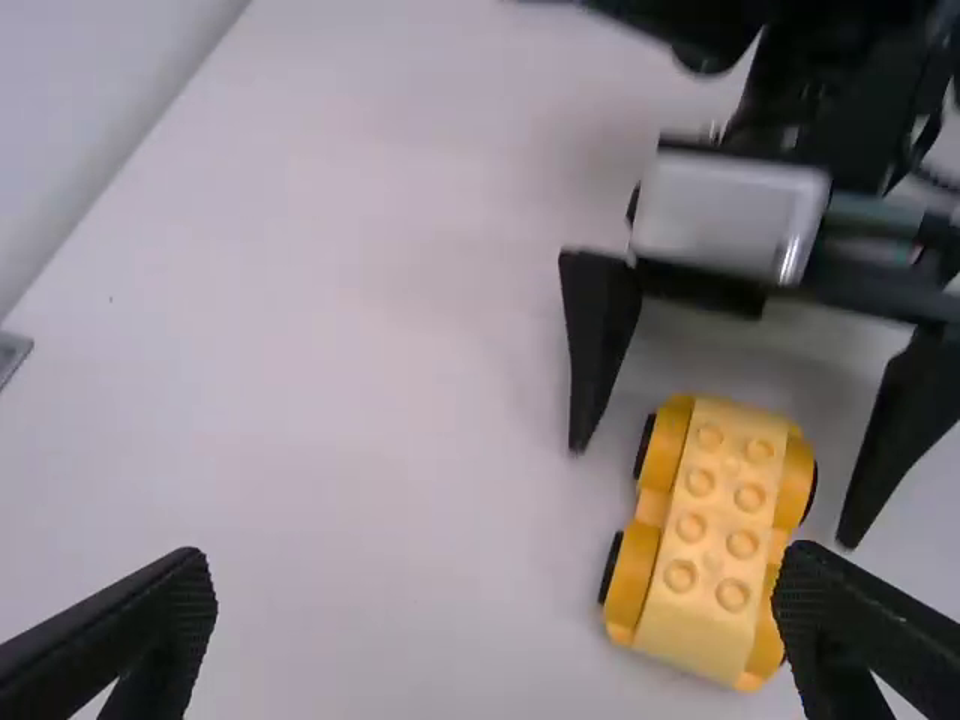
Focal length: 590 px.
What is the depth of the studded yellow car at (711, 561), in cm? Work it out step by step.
Real span ≈ 8.9 cm
Opposite edges: (682, 669), (753, 409)
Span in pixels = √((753 − 682)² + (669 − 409)²) = 270 px
Depth = focal length × real span ÷ span in pixels = 590 × 8.9 ÷ 270 = 19.4 cm
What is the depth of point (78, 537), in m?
0.258
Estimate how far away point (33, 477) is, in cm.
27.5
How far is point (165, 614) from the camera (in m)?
0.081
